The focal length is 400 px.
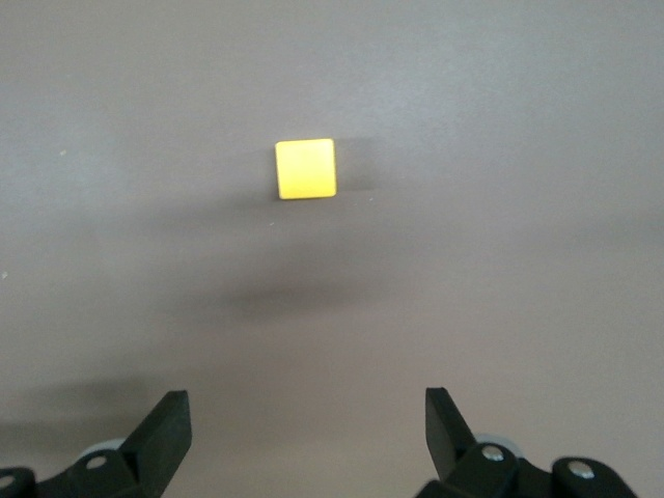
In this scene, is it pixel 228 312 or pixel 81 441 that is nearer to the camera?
pixel 228 312

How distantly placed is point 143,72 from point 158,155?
0.077m

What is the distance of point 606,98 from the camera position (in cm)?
37.6

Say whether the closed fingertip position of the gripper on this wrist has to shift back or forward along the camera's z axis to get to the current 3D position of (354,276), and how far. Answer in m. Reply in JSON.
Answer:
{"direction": "forward", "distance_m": 0.260}

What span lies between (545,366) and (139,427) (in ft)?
1.459

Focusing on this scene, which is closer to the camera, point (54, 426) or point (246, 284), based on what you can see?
point (246, 284)

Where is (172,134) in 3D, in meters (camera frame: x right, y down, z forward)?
(-0.159, -0.114, 0.392)

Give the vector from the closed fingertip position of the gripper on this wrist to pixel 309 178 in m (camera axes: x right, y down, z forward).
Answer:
(-0.011, -0.124, 0.196)

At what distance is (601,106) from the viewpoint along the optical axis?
0.378 metres

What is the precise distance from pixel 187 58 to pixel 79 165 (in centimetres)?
15.4

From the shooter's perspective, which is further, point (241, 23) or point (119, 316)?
point (119, 316)

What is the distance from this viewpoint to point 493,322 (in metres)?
0.434

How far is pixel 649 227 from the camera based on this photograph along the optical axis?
40.5 centimetres

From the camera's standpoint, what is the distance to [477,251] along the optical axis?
1.361 ft

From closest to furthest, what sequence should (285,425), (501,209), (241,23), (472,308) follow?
(241,23) → (501,209) → (472,308) → (285,425)

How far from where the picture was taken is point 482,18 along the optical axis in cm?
36.2

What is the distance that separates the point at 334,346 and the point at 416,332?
9.1cm

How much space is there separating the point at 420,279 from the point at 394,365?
0.104 meters

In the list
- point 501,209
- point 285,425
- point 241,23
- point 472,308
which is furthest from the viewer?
point 285,425

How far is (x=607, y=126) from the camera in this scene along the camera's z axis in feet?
1.254

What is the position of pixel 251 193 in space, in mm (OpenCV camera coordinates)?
(-84, -58, 405)

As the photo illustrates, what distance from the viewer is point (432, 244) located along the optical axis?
1.358ft

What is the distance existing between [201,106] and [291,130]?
8.9 centimetres

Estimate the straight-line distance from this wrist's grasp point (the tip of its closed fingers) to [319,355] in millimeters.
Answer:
289

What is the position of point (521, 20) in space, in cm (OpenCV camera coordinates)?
(17.0, -21.0, 36.1)

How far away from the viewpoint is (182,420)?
14.2 cm

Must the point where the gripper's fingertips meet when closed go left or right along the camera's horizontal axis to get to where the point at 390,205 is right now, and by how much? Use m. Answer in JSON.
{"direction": "right", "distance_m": 0.067}
